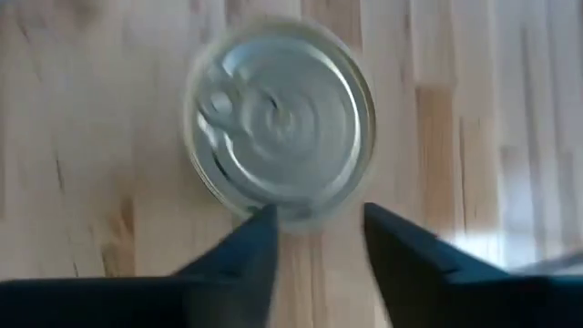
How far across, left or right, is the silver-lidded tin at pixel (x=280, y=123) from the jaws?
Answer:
Something like 2.0 cm left.
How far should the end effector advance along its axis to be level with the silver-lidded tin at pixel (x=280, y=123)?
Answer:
6.7 cm.
